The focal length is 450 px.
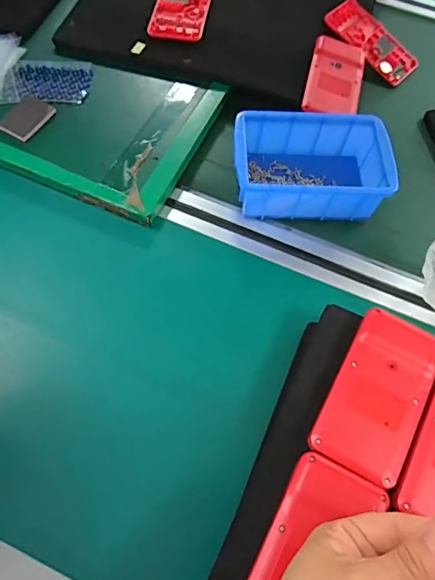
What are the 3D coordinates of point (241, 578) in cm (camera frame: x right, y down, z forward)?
(1.5, 18.0, 27.8)

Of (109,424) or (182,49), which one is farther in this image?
(182,49)

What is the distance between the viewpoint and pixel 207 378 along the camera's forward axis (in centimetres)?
39.2

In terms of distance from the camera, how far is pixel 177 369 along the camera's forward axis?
397 mm

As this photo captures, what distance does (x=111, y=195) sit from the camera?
1.418ft

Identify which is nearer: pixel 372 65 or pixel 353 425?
pixel 353 425

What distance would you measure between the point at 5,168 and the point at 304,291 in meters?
0.318

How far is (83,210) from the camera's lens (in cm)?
43.8

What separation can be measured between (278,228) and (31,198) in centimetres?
24.6

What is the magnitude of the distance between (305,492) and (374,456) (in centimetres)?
5.5

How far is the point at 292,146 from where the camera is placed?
47.9 cm

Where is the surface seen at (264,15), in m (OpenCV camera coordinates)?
(0.057, -0.332, 0.551)

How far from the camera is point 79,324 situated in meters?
0.413

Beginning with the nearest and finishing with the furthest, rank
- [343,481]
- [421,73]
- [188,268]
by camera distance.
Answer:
[343,481], [188,268], [421,73]

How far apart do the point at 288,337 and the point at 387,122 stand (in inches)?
12.03

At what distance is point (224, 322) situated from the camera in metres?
0.404

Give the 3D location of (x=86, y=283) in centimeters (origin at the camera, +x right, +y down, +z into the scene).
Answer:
(-12.5, -0.6, 42.6)

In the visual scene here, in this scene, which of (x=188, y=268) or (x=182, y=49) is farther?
(x=182, y=49)

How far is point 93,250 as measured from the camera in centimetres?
43.1

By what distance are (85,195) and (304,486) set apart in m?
0.324

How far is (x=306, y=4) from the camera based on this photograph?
571mm

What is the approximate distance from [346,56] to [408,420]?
16.74 inches

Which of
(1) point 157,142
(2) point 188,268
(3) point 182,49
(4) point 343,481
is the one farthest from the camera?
(3) point 182,49
